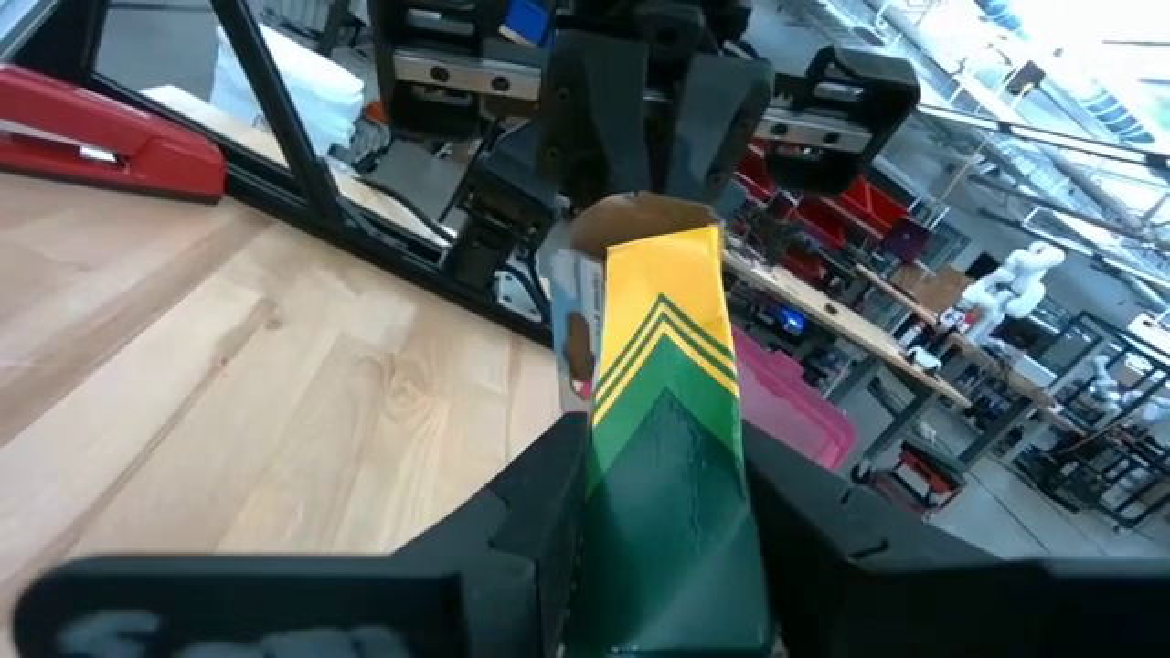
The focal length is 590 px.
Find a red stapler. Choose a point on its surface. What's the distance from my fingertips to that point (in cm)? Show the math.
Where the fingertips would meet: pixel (645, 432), depth ≈ 10.9 cm
Red stapler: pixel (79, 137), depth ≈ 40.0 cm
Forward = object depth − fingertip depth = 40.0 − 10.9 = 29.1 cm
Right of the fingertips ≈ -35.8 cm
Down from the fingertips ≈ -15.1 cm
Straight-line distance = √(forward² + right² + down²) = √(29.1² + (-35.8)² + (-15.1)²) = 48.5 cm
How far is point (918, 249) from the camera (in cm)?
402.0
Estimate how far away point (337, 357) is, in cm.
41.3
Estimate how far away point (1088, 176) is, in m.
4.526
